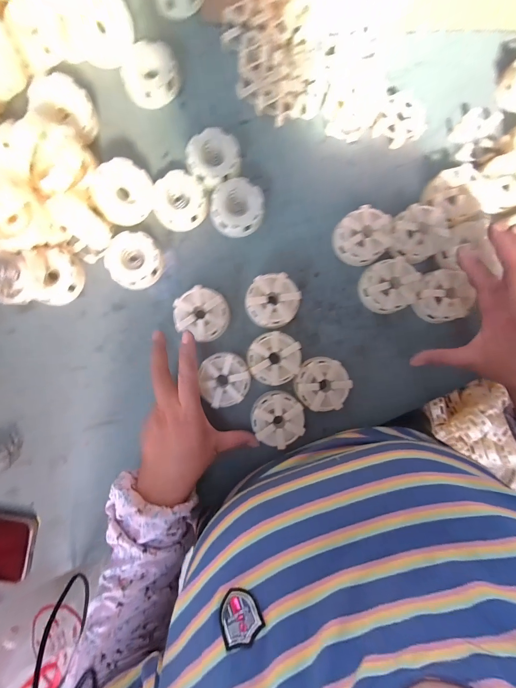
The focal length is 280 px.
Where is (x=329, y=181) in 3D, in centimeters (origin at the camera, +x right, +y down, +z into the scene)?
(9.5, -21.5, 37.5)

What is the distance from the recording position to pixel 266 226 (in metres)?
0.379

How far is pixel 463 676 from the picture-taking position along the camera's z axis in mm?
157

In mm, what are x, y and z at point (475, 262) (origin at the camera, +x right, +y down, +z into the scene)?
(218, -81, 284)

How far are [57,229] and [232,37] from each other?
1.082ft

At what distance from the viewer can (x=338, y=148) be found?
37.7cm

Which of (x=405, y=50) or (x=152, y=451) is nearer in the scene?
(x=152, y=451)

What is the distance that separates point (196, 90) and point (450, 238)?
379 mm

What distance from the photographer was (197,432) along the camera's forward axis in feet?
1.005

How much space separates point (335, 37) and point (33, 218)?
1.447ft

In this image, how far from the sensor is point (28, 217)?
1.040ft

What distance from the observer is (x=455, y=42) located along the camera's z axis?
38.8 centimetres

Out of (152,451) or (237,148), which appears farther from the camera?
(237,148)

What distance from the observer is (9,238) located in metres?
0.322

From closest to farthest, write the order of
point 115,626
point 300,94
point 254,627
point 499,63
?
1. point 254,627
2. point 115,626
3. point 300,94
4. point 499,63

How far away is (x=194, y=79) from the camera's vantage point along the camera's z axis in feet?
1.219

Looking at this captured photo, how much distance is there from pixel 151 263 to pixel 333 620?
14.99 inches

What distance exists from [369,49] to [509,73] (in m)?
0.185

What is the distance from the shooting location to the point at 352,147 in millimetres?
378

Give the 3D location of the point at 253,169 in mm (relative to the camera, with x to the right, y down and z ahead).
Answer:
(-5, -231, 374)

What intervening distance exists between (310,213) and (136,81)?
0.275 metres

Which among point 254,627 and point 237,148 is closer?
point 254,627

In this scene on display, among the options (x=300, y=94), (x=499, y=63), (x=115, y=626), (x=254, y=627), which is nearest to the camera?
(x=254, y=627)
